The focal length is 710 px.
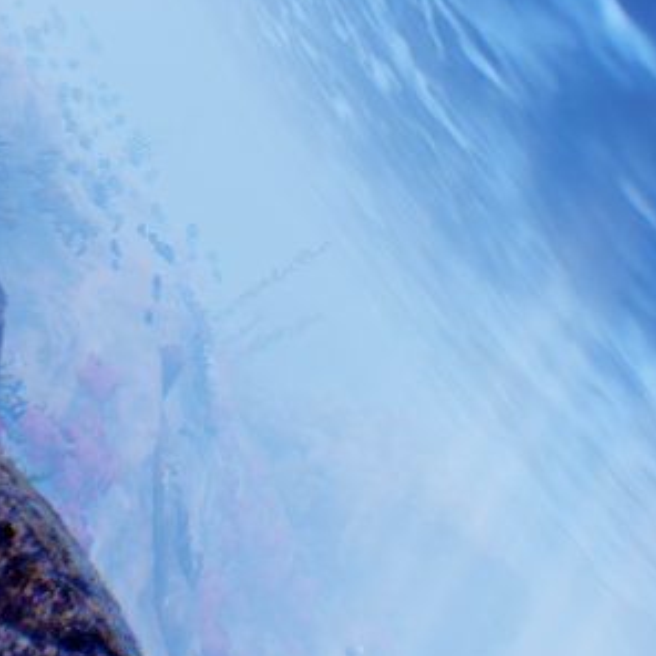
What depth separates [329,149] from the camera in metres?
37.7

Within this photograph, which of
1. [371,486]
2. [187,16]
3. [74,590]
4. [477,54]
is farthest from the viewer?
[187,16]

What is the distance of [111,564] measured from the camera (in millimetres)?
17234

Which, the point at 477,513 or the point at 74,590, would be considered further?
the point at 477,513

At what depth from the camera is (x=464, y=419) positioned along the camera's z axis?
52267mm

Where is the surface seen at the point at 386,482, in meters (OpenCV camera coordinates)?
(2.51, 6.91, 36.64)

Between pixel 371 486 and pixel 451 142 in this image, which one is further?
pixel 371 486

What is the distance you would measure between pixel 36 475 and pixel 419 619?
34.8 metres

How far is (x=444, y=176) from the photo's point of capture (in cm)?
2227

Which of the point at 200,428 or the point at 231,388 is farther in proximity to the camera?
the point at 231,388

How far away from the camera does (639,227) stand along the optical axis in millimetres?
13695

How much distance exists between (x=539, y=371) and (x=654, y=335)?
10.3m

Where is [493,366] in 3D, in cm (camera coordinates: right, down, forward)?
(695, 132, 3297)

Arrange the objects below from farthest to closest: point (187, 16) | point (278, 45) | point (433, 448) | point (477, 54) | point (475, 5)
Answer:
point (187, 16) > point (433, 448) > point (278, 45) > point (477, 54) > point (475, 5)

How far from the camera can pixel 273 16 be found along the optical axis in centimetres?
3033

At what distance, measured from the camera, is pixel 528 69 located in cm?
1341

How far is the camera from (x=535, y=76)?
1336cm

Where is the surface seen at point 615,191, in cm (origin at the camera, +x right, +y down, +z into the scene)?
(522, -264, 1361)

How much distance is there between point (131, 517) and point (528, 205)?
41.7 ft

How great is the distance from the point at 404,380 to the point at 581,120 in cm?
6493

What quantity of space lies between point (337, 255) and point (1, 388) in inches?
2044

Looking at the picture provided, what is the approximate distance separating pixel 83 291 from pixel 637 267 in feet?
49.7

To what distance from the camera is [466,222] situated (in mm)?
23218
